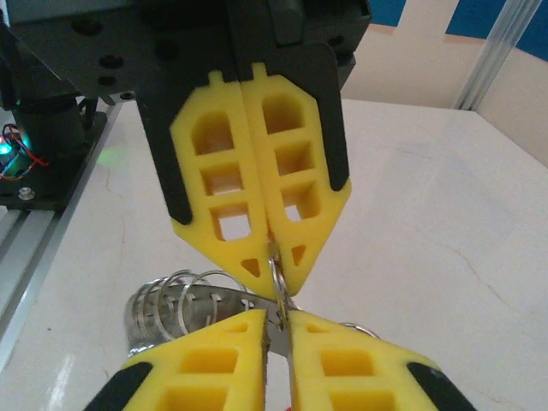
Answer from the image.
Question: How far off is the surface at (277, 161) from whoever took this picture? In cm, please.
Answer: 9.9 centimeters

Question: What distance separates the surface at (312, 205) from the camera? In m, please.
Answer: 0.104 meters

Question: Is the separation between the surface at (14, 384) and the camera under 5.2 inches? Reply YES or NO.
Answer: NO

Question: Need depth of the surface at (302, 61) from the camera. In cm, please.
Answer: 9.0 centimeters

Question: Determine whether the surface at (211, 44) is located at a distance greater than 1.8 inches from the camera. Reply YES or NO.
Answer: YES

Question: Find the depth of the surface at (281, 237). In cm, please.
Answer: 9.8 centimeters

